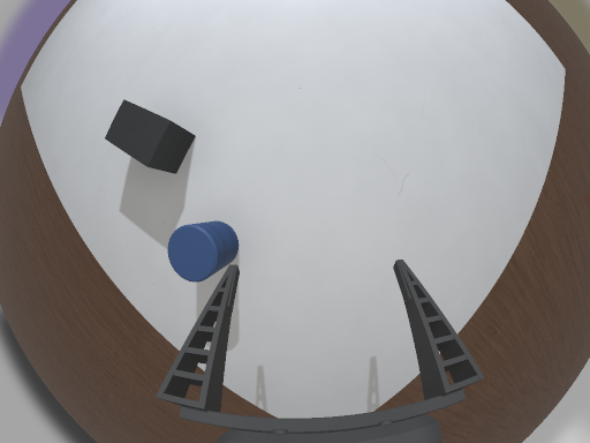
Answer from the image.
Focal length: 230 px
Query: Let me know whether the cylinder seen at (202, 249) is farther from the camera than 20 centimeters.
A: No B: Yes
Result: A: No
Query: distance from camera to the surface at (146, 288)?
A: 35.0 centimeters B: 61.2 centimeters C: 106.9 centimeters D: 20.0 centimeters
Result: D: 20.0 centimeters
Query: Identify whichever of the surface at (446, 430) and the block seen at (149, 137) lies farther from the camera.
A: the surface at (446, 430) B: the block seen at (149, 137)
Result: A: the surface at (446, 430)
